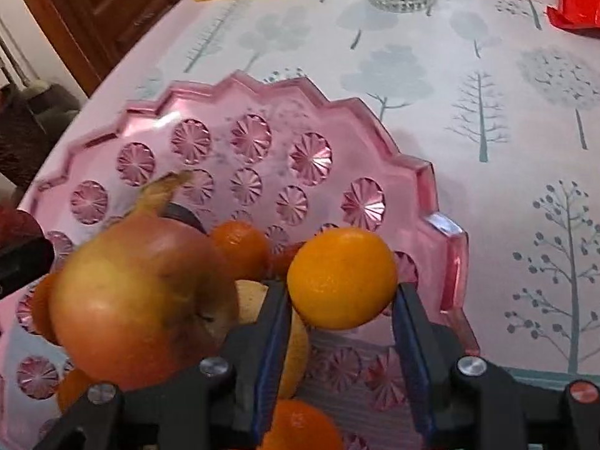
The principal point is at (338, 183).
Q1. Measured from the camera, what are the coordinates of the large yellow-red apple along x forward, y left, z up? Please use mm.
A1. (93, 56, -30)

